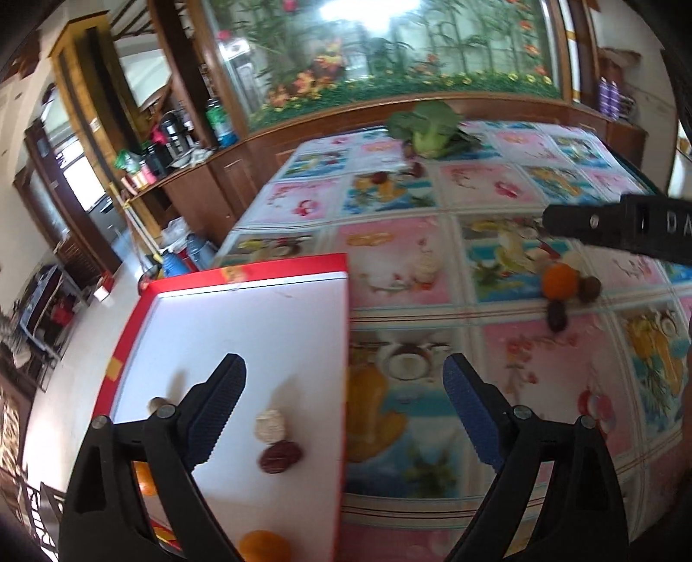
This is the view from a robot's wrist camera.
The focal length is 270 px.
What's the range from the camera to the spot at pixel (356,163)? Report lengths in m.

0.460 m

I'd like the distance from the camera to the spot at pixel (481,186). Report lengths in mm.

316 mm

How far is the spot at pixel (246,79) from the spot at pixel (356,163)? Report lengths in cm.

116.0 cm

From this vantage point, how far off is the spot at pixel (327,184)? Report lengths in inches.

16.5 in

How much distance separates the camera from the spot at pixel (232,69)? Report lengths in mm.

968 mm

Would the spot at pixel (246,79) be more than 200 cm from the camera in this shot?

No

